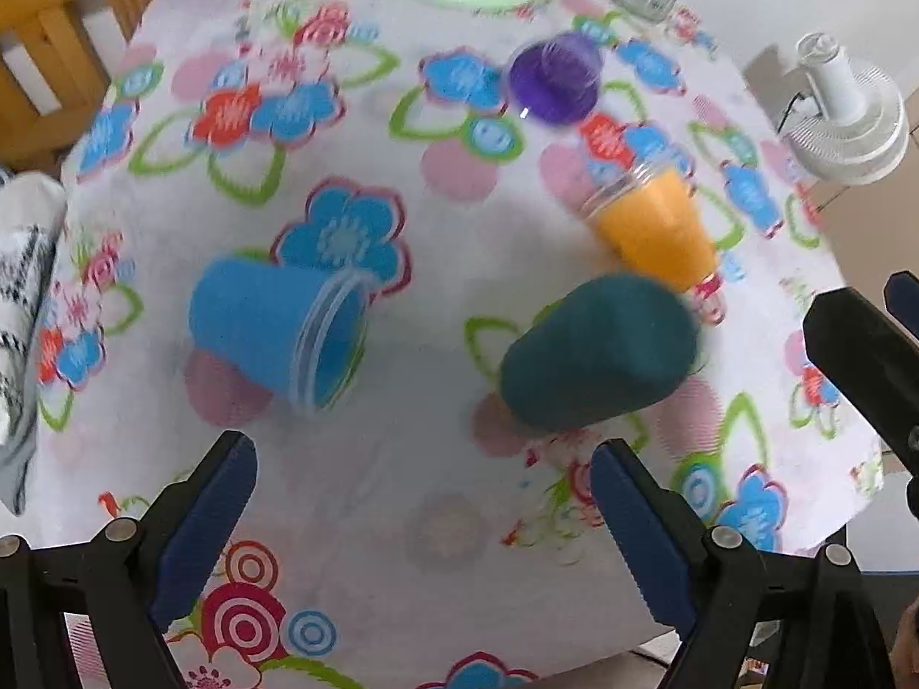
Pushing the orange cup at pixel <646, 215> away from the blue cup at pixel <290, 328>: left or right, camera view?
right

Suppose a gust pushed the blue cup at pixel <290, 328> leftward in the camera's view. Would that bring it nearer to the orange cup at pixel <646, 215> side to side?
no

